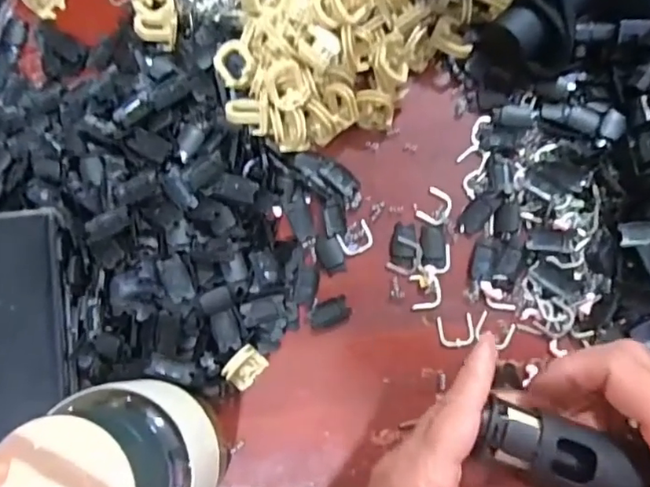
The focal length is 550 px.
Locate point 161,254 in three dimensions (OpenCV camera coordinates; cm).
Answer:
(-8.6, 0.6, 28.8)

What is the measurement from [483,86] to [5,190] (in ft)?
0.945

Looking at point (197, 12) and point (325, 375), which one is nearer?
point (325, 375)

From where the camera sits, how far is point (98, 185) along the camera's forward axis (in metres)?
0.296

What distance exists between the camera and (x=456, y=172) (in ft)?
1.039

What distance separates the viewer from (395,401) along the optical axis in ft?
0.976

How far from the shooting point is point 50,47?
0.346 metres

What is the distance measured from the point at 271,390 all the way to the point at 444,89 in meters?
0.202

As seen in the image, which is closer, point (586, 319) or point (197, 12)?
point (586, 319)

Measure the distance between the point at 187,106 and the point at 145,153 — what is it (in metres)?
0.036

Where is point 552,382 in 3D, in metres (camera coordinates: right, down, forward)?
(0.098, 0.060, 0.238)

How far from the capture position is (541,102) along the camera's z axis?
1.037 feet

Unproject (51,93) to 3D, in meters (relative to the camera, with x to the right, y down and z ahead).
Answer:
(-0.171, -0.094, 0.337)

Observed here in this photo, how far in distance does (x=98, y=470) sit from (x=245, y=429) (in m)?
0.114

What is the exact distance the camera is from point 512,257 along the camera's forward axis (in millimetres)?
304

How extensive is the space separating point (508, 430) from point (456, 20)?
22.9cm

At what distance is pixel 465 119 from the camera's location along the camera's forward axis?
32.3 centimetres

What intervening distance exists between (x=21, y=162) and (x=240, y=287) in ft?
0.501

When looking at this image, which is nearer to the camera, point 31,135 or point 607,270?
point 607,270

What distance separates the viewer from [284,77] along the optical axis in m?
0.302

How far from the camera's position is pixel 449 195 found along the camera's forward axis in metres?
0.315
